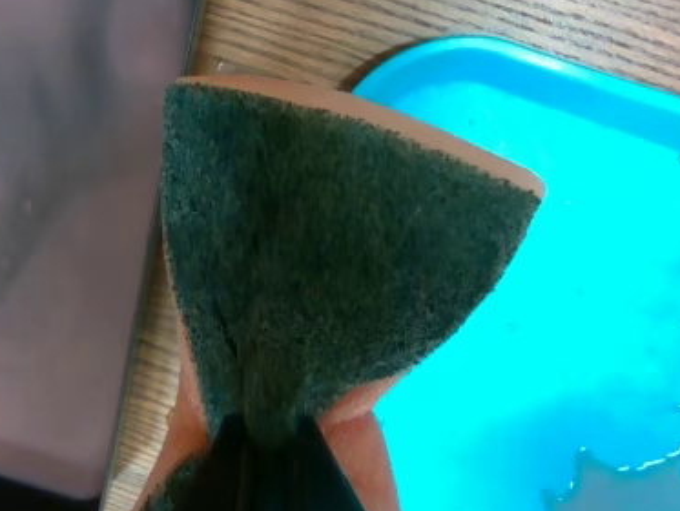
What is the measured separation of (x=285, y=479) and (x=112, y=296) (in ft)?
0.632

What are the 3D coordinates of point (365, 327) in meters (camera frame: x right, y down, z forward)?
(0.004, 0.011, 0.093)

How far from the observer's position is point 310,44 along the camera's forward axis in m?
0.218

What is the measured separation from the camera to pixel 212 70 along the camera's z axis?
0.725 feet

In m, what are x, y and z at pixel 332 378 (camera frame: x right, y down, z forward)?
(-0.001, 0.019, 0.092)

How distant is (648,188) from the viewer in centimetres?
23.1

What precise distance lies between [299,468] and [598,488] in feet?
0.774

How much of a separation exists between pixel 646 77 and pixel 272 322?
192 mm

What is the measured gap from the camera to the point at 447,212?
9.3 cm

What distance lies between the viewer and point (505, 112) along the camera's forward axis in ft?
0.731

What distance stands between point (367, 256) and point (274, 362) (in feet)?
0.070

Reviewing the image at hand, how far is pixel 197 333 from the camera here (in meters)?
0.092

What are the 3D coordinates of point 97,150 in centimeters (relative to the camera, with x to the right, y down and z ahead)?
(-9.8, -4.2, 22.8)

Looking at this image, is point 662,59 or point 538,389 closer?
point 662,59

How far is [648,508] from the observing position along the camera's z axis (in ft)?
0.887

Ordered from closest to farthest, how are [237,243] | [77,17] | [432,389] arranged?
[237,243] → [77,17] → [432,389]

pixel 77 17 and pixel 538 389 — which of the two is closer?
pixel 77 17

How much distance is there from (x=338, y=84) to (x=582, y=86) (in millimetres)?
84

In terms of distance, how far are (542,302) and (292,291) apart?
0.178 meters

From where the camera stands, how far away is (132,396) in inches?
10.38

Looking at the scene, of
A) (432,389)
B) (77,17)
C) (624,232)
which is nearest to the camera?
(77,17)

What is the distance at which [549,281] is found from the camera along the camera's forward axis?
0.242 meters
